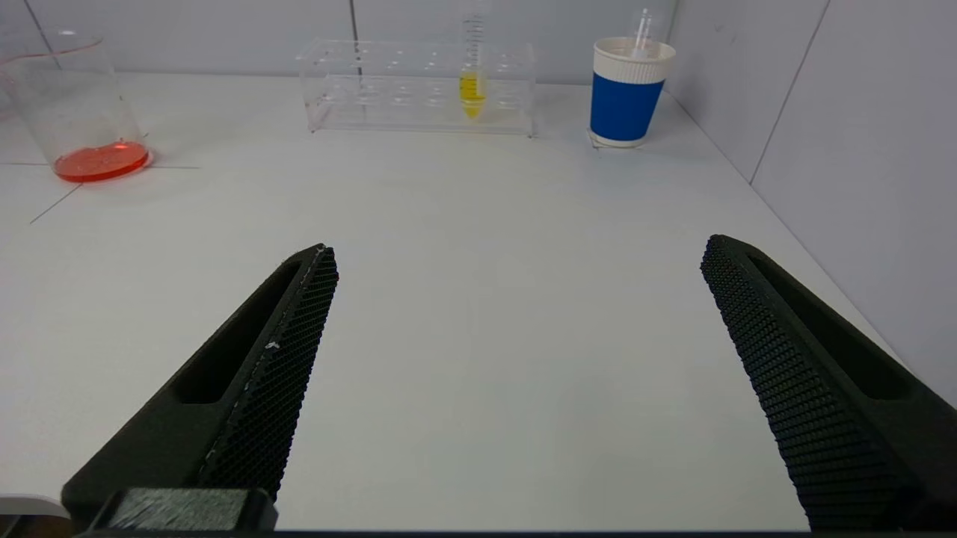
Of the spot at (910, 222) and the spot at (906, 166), the spot at (906, 166) is higher.
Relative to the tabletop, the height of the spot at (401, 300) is 0.0 cm.
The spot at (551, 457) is 0.0 cm above the tabletop.
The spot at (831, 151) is 6.9 cm above the tabletop.
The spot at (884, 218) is 5.6 cm above the tabletop.
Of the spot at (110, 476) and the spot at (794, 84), the spot at (794, 84) is lower.
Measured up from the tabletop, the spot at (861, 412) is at 15.2 cm.
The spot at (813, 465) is 13.7 cm above the tabletop.
